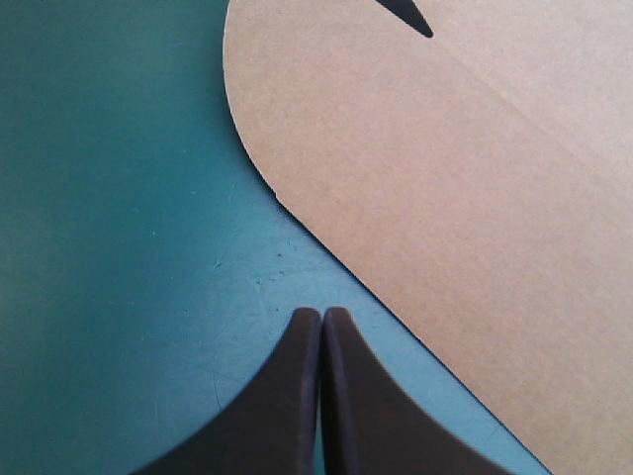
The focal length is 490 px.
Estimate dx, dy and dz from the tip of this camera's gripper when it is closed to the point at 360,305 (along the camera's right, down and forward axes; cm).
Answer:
(1.8, 0.7, 9.0)

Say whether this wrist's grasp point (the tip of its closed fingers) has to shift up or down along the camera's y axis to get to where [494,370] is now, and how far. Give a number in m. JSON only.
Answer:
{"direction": "down", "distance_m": 0.032}

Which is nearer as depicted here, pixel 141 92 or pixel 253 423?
pixel 253 423

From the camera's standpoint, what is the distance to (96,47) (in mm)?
254

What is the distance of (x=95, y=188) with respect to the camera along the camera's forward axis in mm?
228

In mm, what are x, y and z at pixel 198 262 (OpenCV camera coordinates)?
(-52, 21, 217)

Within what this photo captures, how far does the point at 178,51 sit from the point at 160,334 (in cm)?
14.3

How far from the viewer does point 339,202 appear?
8.89 inches

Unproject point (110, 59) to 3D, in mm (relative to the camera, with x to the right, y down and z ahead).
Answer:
(-105, -79, 251)

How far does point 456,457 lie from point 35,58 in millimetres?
270

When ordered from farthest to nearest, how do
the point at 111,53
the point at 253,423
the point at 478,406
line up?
the point at 111,53 > the point at 478,406 > the point at 253,423

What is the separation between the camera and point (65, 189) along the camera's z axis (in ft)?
0.746

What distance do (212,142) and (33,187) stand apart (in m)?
0.084

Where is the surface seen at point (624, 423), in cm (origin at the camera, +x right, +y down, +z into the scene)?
(12.4, 8.4, 19.7)

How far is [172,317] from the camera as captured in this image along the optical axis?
8.22 inches

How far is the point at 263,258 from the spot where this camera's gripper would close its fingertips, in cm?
10.0

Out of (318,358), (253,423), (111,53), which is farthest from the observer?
(111,53)

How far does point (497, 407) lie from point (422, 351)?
35 millimetres

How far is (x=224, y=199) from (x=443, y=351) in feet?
0.386

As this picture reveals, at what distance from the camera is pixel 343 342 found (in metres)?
0.099

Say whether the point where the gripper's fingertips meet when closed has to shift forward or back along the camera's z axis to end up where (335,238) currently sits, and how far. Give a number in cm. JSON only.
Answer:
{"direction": "forward", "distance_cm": 9.8}

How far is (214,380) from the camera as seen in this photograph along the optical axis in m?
0.201

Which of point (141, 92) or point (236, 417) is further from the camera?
point (141, 92)

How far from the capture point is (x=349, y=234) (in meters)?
0.221

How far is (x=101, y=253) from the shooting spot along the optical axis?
0.217 m

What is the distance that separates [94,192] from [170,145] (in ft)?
0.133

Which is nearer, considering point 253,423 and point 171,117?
point 253,423
